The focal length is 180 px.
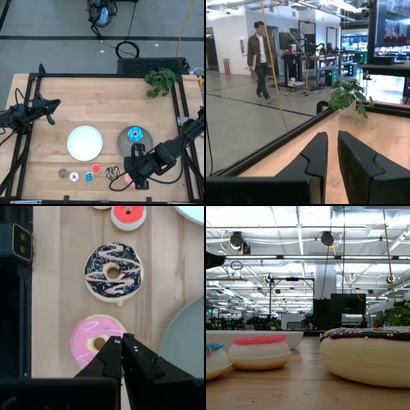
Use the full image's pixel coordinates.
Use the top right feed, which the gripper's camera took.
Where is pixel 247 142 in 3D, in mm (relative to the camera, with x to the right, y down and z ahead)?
(-715, 482, 2196)

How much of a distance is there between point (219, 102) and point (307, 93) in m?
1.88

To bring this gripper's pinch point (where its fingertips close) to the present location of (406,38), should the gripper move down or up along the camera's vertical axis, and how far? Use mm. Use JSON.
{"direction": "up", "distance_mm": 503}

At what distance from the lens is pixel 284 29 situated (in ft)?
17.05

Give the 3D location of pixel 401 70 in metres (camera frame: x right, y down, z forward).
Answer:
(0.585, -0.197, 1.127)

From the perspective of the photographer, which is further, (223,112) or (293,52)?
(293,52)

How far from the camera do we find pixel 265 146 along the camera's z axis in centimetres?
46.9

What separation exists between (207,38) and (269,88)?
2.64m

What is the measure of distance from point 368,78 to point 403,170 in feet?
4.33

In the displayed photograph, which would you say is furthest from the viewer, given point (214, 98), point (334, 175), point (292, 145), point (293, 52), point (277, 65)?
point (277, 65)

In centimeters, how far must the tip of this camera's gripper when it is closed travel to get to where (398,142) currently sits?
46.4

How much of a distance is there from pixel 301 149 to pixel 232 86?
513.2cm

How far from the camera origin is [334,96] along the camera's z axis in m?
0.67

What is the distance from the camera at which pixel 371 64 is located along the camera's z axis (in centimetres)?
122.9

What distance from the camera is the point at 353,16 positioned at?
15.981 feet

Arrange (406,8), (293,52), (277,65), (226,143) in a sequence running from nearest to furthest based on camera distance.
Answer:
(406,8)
(226,143)
(293,52)
(277,65)

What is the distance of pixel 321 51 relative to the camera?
14.972 feet

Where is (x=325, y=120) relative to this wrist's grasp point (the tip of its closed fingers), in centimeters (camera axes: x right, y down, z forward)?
(5.2, 4.7, 55.9)

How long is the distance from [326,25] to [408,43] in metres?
3.95

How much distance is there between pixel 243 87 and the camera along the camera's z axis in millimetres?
5017

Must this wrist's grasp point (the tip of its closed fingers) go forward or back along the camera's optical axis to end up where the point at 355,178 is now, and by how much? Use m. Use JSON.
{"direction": "back", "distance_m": 0.035}

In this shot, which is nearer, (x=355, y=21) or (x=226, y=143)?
(x=226, y=143)

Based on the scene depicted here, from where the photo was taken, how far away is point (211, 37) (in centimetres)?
554.9

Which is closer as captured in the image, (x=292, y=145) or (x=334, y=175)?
(x=334, y=175)

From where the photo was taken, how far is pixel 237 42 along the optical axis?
18.222 feet

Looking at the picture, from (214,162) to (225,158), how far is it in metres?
0.11

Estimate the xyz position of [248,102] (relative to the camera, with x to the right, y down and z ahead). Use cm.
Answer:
(-120.5, 0.7, 378.7)
